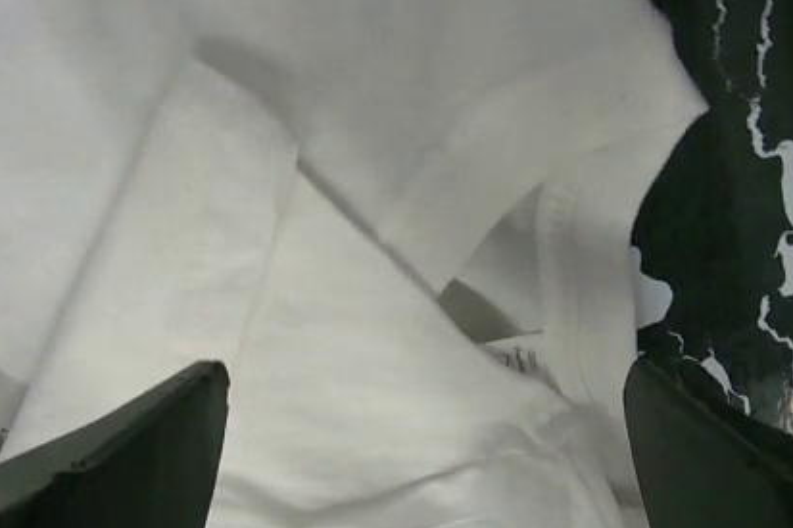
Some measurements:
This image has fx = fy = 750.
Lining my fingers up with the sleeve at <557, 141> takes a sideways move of 3.6 centimetres right.
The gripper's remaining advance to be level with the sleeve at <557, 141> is 8.0 centimetres.
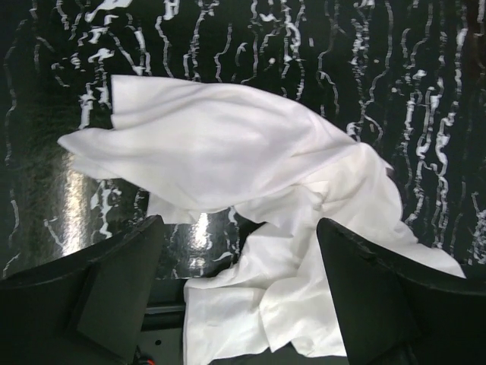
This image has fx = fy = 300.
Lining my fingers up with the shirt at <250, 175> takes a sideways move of 0.8 centimetres right.
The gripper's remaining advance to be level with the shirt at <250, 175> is 12.0 centimetres.
